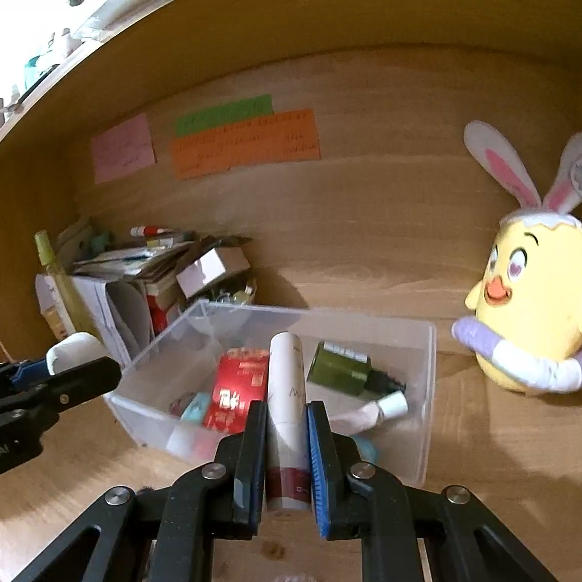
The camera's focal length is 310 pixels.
Is `depth(the green bottle at (339, 371)) - depth(the white tube at (286, 418))` positive or negative? Format: JSON
Answer: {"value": "positive"}
If the white tube at (286, 418) were picked up and set down right beside the green bottle at (339, 371), would it have moved mostly away from the camera or toward the camera? Format: JSON
Answer: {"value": "away from the camera"}
